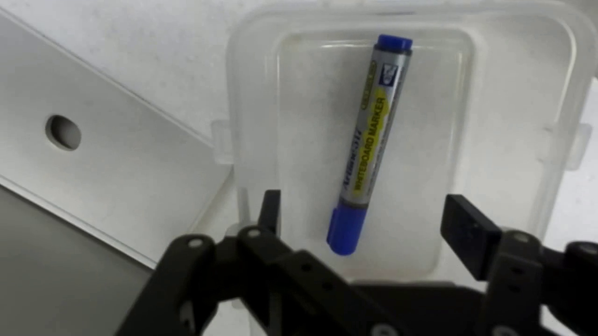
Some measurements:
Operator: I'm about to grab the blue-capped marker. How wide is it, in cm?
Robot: That'd be about 1.8 cm.
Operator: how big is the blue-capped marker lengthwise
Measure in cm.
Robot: Best guess, 12.7 cm.
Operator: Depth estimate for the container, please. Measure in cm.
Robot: It's 20.0 cm away.
